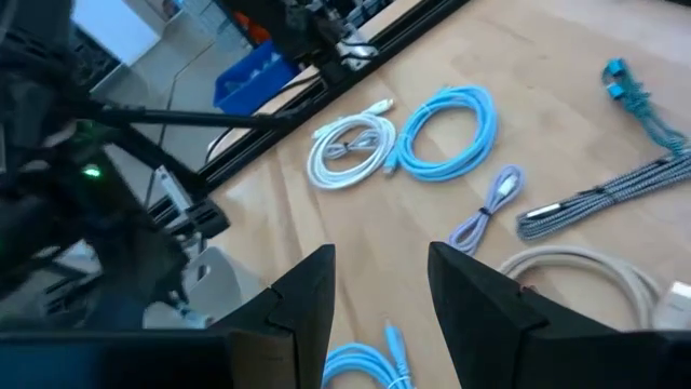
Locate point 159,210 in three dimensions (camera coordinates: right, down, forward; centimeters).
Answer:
(-41.3, 2.9, 76.2)

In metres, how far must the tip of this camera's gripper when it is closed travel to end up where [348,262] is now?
0.33

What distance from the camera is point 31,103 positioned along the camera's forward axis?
0.24m

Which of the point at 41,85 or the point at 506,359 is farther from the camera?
the point at 41,85

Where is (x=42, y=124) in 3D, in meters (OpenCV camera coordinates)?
(-0.215, -0.051, 0.243)

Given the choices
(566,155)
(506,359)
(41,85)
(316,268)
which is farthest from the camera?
(566,155)

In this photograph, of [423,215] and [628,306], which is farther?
[423,215]

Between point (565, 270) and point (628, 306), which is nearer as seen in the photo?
point (628, 306)

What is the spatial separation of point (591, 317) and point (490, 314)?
27.8cm

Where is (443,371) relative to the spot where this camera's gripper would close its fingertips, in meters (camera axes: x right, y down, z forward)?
(0.077, 0.139, 0.203)

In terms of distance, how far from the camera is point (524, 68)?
0.46 m

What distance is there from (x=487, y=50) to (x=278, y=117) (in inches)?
14.96

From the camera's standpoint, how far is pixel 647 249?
281 mm

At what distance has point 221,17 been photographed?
7.816 feet

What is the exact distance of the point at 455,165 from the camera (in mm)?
410

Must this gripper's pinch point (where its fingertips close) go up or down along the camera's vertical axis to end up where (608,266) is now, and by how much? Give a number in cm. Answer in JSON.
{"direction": "down", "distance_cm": 3.8}

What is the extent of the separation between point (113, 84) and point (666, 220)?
21.395 feet

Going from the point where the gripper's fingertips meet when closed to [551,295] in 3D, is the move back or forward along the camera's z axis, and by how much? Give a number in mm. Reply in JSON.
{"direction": "forward", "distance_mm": 190}

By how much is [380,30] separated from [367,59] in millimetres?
91

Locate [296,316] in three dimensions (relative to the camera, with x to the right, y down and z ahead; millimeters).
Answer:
(-9, 21, 62)

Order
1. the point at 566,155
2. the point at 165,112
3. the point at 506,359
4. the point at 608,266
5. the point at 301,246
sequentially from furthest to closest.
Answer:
the point at 165,112, the point at 301,246, the point at 566,155, the point at 608,266, the point at 506,359

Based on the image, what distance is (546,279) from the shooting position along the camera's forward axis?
30.8 cm

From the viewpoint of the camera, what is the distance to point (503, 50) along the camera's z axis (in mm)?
495

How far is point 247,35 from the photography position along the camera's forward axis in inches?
94.42

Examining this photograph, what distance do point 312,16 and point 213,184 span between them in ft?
1.24

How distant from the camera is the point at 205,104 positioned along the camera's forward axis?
3.31 m

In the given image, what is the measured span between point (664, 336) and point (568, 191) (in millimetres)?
358
